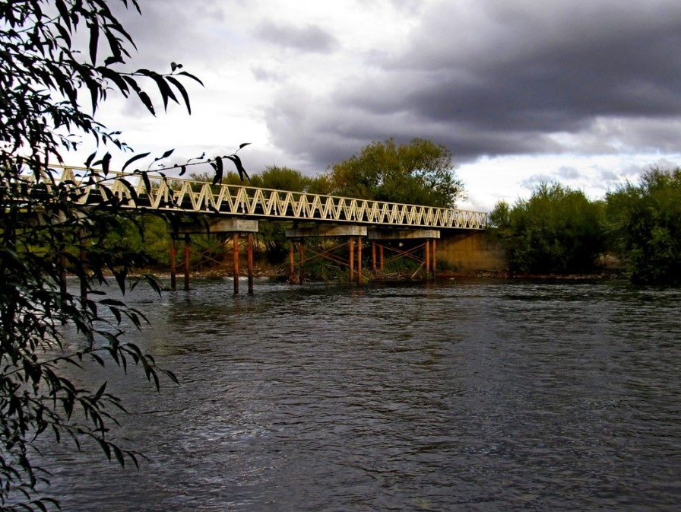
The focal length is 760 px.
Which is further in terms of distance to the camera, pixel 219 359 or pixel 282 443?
pixel 219 359

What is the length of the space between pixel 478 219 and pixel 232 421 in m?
66.5

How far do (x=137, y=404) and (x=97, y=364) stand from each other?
16.7ft

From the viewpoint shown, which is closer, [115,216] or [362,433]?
[115,216]

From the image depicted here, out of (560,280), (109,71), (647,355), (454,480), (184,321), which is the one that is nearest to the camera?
(109,71)

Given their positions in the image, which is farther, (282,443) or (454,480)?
(282,443)

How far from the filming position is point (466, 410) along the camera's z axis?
11.0 m

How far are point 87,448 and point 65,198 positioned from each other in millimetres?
5837

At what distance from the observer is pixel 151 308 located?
106 ft

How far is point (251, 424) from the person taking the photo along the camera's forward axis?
10.4 m

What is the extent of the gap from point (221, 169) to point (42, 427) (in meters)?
2.18

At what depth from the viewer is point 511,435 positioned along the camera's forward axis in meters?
9.45

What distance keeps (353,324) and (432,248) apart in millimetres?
41077

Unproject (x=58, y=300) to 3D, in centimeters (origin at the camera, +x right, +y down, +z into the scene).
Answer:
(-147, 23, 403)

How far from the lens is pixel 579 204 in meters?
66.4

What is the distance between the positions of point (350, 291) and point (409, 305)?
12.7 m

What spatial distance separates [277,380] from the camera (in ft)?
45.3

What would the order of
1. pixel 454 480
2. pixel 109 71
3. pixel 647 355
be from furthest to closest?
pixel 647 355, pixel 454 480, pixel 109 71

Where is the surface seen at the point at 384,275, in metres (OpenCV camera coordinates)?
(3.78, 1.71, 64.94)

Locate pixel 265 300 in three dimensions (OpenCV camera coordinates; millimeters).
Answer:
(-3563, 2159, 36445)

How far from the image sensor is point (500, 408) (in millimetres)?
10977

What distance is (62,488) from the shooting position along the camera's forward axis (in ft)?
25.8

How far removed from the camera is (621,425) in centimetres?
980
